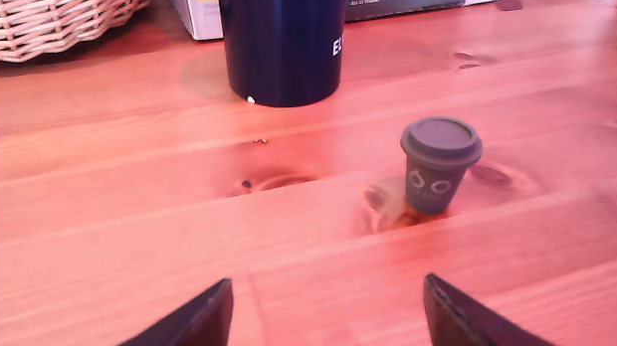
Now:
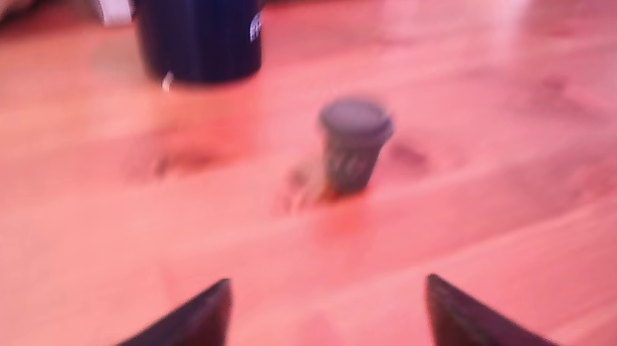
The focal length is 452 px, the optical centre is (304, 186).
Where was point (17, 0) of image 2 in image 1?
[116, 15]
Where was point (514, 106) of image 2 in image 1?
[603, 129]
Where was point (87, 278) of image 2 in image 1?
[183, 284]
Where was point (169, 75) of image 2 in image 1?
[254, 93]
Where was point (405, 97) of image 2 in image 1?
[486, 117]
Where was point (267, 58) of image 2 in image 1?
[345, 74]
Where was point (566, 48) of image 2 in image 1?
out of view
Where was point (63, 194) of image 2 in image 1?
[160, 203]
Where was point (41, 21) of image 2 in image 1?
[135, 37]
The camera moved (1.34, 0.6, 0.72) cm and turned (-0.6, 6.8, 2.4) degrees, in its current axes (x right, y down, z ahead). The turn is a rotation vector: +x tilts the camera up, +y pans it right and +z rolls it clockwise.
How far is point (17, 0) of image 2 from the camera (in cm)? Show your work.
Match in image 1: (116, 15)
Lens distortion: small
Corrected for the turn = (116, 15) rotated by (0.6, -6.8, -2.4) degrees = (41, 9)
Parallax in x = 41 − 17 = 24 px
Pixels from centre = 41 − 304 = -263 px
Depth = (focal length × move right − pixels from centre × move ahead) / parallax = (452 × 1.34 − (-263) × 0.72) / 24 = (605.68 − (-189.36)) / 24 = 795.04 / 24 = 33.1 cm
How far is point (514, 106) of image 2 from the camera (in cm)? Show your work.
Match in image 1: (603, 129)
Lens distortion: small
Corrected for the turn = (603, 129) rotated by (0.6, -6.8, -2.4) degrees = (529, 118)
Parallax in x = 529 − 514 = 15 px
Pixels from centre = 529 − 304 = 225 px
Depth = (focal length × move right − pixels from centre × move ahead) / parallax = (452 × 1.34 − 225 × 0.72) / 15 = (605.68 − 162) / 15 = 443.68 / 15 = 29.6 cm
